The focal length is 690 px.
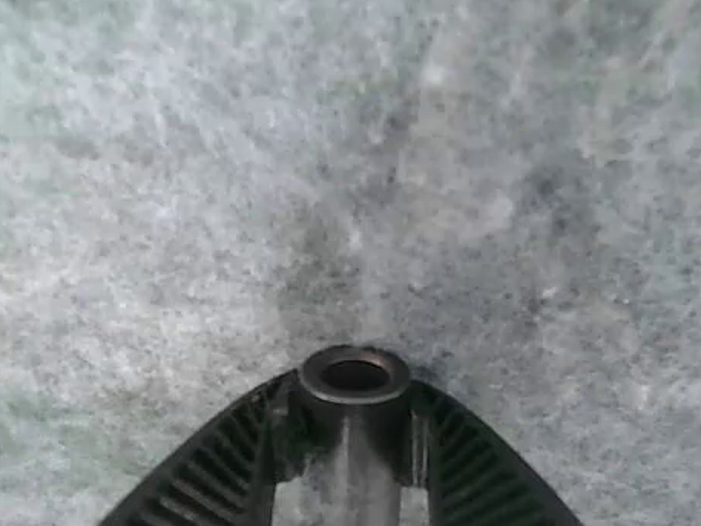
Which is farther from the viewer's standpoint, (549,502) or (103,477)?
(103,477)

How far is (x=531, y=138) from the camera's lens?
10.7cm

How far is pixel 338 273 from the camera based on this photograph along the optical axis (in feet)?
0.39

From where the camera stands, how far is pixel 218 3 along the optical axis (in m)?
0.10

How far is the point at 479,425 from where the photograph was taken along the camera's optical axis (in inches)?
4.27

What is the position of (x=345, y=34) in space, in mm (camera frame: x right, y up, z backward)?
(-1, 34, -103)

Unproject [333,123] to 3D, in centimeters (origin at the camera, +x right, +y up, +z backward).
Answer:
(-0.3, 2.2, -10.8)

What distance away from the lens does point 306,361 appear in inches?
4.68

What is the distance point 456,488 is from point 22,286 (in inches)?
3.21

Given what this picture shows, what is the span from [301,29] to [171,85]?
0.02 meters

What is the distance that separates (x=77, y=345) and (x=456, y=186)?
73 millimetres

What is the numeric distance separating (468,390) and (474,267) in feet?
0.08

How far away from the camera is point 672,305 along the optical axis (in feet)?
0.38

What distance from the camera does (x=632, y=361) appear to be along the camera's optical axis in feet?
0.39

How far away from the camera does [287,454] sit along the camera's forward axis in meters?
0.11
